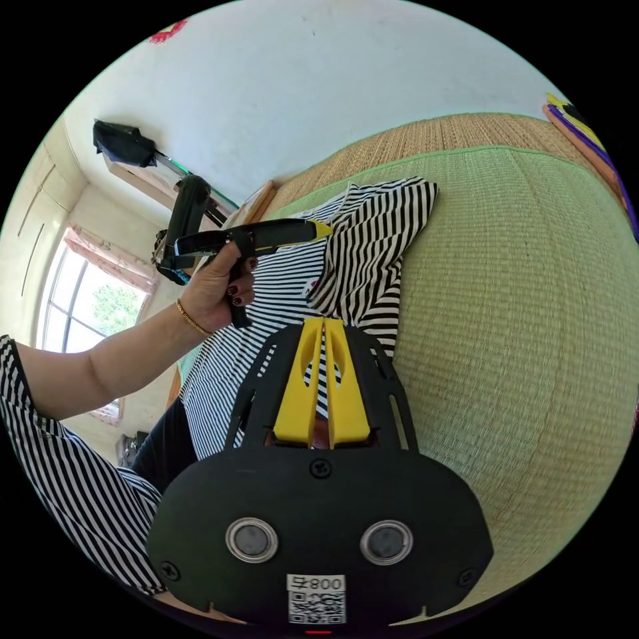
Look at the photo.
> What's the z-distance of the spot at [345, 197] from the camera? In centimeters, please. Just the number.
31.4
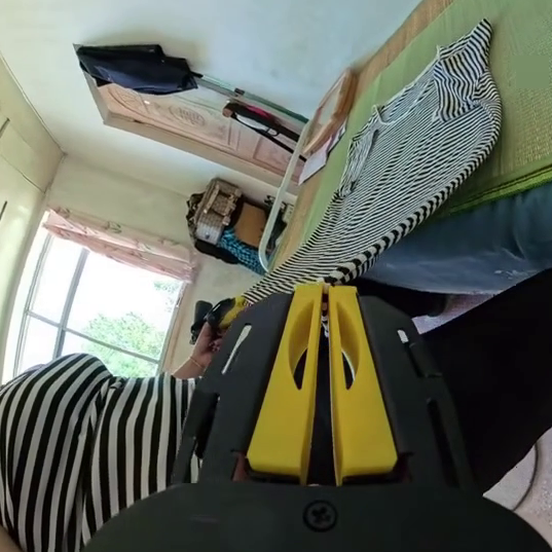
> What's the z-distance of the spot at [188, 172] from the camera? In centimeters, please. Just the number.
277.8
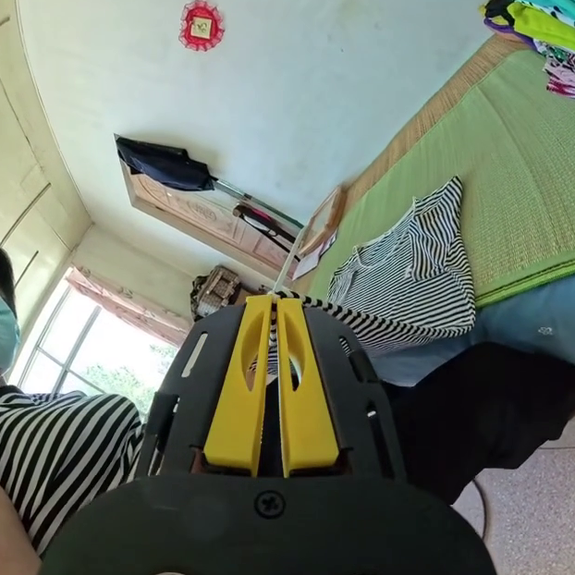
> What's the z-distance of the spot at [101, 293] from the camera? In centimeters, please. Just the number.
294.8
